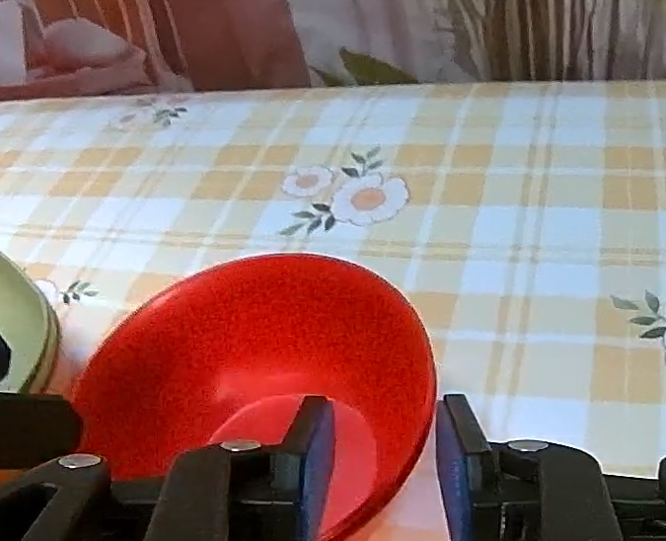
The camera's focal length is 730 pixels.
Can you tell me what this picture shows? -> A black gripper is positioned at the rim of a red bowl on a checked, flowery tablecloth, with part of a green dish-like object at the left edge.
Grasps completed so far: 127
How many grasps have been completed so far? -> 127 grasps have been completed so far.
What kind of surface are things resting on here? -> They are on a yellow and white checked tablecloth with a flower pattern.
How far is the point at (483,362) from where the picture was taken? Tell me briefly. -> Looks like 276 mm.
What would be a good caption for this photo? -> A gripper reaches for a red bowl on a floral checked cloth.
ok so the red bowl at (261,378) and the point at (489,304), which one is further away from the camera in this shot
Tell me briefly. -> Probably the point at (489,304).
